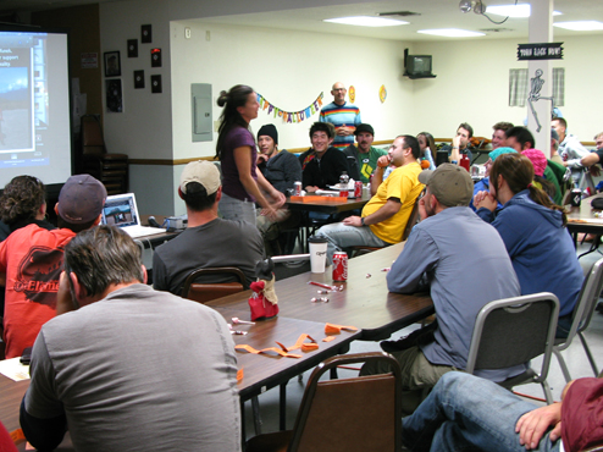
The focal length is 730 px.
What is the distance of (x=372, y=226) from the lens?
5484mm

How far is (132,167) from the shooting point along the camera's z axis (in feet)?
28.6

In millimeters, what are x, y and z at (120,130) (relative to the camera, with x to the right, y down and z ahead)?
(-2191, -1157, 8784)

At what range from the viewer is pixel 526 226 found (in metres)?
3.50

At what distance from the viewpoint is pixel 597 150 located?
27.8ft

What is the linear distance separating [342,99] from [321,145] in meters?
1.38

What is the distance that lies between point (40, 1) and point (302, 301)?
6922mm

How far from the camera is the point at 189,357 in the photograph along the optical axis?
1589 millimetres

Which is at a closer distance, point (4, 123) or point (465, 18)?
point (4, 123)

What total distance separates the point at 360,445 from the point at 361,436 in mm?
27

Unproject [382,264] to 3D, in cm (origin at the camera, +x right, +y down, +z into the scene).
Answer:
(42, 20, 378)

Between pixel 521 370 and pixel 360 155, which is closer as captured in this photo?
pixel 521 370

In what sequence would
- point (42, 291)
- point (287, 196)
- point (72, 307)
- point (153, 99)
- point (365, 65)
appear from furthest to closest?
1. point (365, 65)
2. point (153, 99)
3. point (287, 196)
4. point (42, 291)
5. point (72, 307)

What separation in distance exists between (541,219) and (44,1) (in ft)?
22.9

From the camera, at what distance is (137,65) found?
845cm

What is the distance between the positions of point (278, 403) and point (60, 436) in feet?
6.84

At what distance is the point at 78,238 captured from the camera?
180 centimetres

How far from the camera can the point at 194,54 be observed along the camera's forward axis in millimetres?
8436

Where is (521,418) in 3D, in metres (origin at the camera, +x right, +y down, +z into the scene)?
(0.60, 0.53, 2.02)

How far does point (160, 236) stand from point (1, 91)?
3.65 m

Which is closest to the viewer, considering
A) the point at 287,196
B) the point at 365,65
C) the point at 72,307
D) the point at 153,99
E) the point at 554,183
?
the point at 72,307

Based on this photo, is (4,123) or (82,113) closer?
(4,123)

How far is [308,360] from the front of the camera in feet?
7.42
